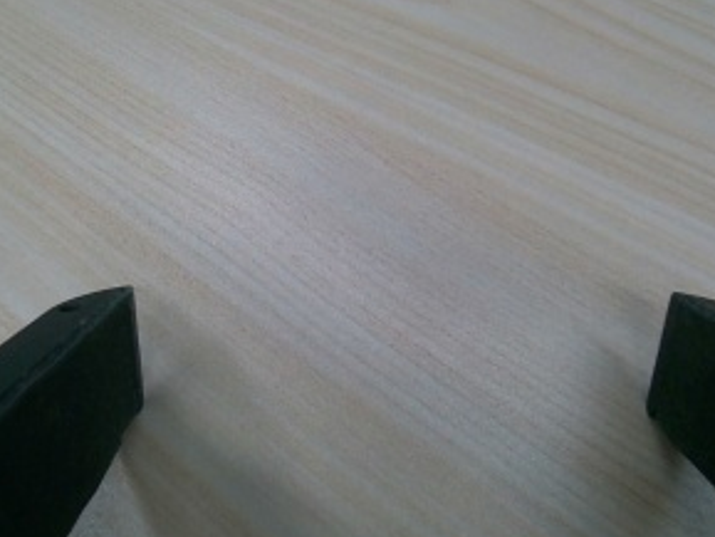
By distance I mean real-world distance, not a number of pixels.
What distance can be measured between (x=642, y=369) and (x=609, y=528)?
29 millimetres

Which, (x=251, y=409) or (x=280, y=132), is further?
(x=280, y=132)

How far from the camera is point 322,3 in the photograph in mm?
148

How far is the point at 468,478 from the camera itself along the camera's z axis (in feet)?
0.305

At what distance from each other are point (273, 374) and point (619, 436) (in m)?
0.063

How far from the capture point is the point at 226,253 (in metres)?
0.112

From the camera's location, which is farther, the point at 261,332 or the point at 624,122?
the point at 624,122

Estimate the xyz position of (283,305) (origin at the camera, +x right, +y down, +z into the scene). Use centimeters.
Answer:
(-1.5, 0.7, 10.7)

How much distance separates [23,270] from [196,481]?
5.8cm

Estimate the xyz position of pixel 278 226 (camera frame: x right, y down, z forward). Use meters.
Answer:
(-0.017, -0.009, 0.115)

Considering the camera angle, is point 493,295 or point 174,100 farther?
point 174,100

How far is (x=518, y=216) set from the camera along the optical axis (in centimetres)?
11.7

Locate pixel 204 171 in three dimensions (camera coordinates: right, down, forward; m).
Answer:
(-0.035, -0.022, 0.121)

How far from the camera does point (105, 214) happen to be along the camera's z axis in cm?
11.5

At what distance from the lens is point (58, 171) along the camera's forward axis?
120mm

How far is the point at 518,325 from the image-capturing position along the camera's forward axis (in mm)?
106

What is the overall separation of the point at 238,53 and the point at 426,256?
0.075m

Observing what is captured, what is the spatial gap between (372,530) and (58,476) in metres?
0.051

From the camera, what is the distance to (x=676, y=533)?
90 mm

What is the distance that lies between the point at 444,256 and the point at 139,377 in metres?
0.063

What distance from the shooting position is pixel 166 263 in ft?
0.361
